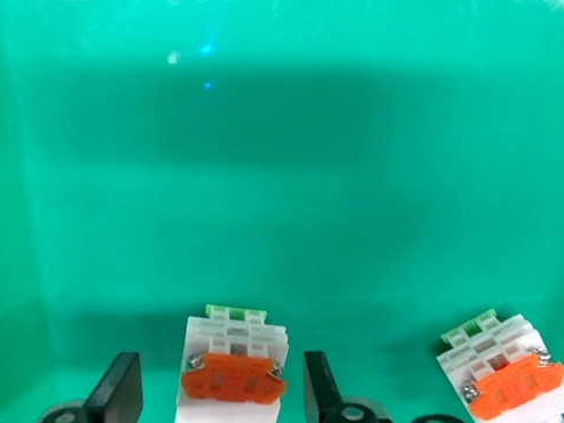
How far from the camera would you say the surface at (106, 404) is?
About 120 millimeters.

please estimate depth for the surface at (150, 41)
About 138 millimeters.

distance from camera to the surface at (437, 413)?
About 211 millimeters.

Determine whether the surface at (470, 94) is located at a distance greater than 300 millimeters from the camera. (yes/no)
No.

